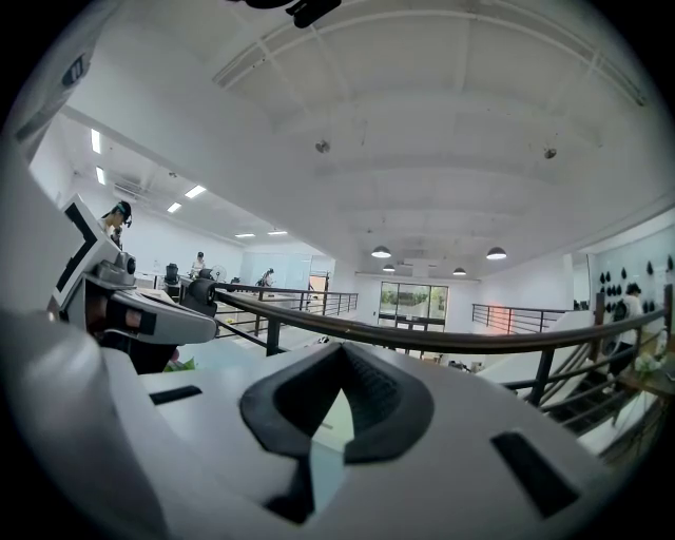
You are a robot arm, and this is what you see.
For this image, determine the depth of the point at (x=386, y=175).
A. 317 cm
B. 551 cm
A. 317 cm
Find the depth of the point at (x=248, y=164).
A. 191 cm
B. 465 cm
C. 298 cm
A. 191 cm
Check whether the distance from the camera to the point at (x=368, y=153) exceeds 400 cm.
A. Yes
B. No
B. No
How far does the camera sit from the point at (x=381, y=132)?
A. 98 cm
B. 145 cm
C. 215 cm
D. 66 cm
C. 215 cm
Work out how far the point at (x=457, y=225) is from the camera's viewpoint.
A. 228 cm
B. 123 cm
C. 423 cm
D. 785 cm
C. 423 cm
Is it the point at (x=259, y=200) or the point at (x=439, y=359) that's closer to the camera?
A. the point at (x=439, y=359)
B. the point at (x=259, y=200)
B. the point at (x=259, y=200)
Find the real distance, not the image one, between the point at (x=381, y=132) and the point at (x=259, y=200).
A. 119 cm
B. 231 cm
B. 231 cm
